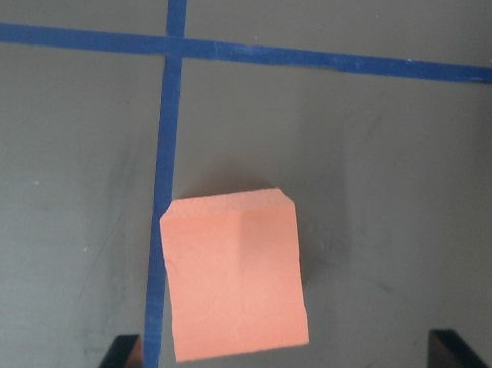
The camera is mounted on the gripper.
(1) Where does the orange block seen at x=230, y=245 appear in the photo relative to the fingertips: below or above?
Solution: above
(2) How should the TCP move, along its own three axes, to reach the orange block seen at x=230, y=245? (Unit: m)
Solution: left: 0.020 m; up: 0.020 m; forward: 0.053 m
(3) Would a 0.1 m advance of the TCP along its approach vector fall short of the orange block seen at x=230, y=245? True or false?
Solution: false
